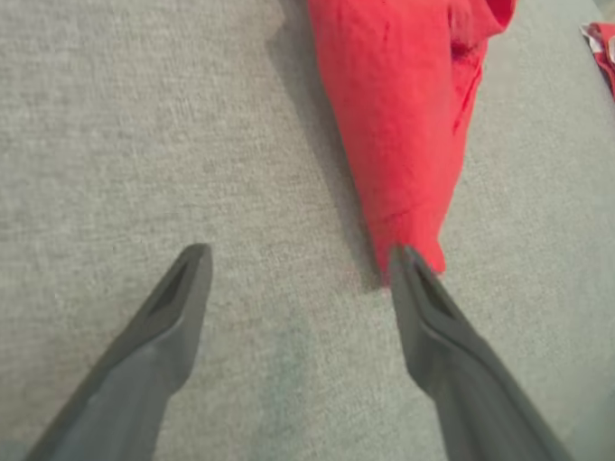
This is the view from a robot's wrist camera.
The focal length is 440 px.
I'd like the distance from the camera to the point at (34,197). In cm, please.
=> 10.1 cm.
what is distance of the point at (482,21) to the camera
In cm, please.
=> 19.7 cm.
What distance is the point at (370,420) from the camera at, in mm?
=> 142 mm.
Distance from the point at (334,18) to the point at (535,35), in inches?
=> 9.9 in.
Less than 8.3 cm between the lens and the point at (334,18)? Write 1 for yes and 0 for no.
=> 0
